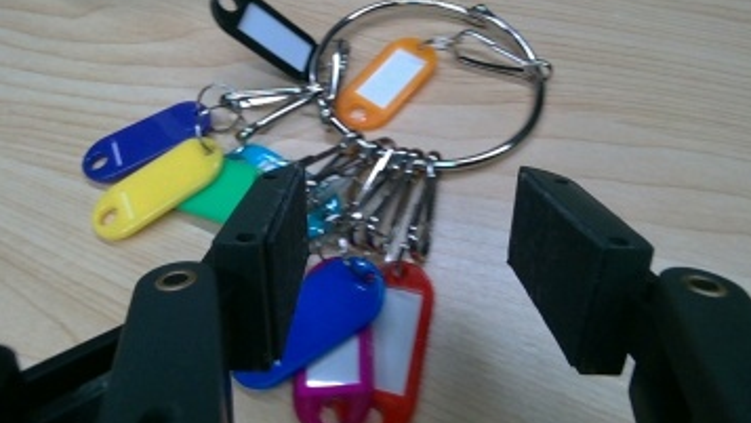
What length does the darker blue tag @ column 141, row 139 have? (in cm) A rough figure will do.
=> 4 cm
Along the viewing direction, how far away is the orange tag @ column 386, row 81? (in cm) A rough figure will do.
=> 17 cm
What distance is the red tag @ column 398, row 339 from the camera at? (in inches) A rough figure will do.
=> 5 in
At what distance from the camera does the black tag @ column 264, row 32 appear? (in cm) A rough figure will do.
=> 17 cm
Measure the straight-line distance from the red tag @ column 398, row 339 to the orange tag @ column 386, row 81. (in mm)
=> 96 mm
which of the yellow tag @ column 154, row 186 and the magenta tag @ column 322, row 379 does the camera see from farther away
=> The yellow tag
